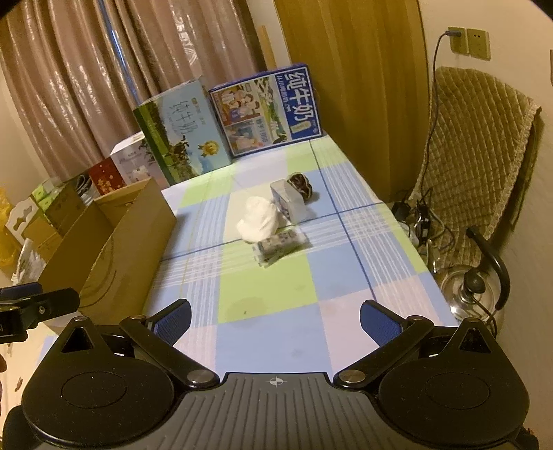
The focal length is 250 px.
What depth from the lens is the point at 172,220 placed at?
56.4 centimetres

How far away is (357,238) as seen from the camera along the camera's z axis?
1.333 ft

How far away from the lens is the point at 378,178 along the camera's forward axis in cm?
94.9

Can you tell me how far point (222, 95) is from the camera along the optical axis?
2.023 ft

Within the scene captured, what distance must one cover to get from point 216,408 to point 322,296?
31.2 cm

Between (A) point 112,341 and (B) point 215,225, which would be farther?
(B) point 215,225

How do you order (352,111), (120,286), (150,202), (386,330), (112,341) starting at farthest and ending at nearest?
(352,111) > (150,202) > (120,286) > (386,330) > (112,341)

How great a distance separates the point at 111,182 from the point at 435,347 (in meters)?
0.88

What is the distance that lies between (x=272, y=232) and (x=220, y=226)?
0.13m

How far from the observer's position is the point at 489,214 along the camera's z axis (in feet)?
1.74

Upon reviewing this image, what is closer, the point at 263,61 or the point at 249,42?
the point at 249,42

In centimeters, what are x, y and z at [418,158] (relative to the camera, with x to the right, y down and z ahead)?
(58.4, -33.3, 91.0)

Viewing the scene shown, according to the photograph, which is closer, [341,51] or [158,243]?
[158,243]

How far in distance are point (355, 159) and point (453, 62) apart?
51.9cm

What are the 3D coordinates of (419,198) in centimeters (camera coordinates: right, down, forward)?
(53.7, -15.6, 85.3)

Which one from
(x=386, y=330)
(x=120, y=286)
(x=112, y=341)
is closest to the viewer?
(x=112, y=341)

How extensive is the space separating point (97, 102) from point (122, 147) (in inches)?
43.16

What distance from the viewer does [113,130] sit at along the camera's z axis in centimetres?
137.3

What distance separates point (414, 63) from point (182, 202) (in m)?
0.89

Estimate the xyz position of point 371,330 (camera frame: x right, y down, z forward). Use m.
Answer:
(0.046, 0.043, 0.113)

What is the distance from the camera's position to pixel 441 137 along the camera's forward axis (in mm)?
678

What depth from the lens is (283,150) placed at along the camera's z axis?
2.319ft

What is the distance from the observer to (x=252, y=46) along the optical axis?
1194mm
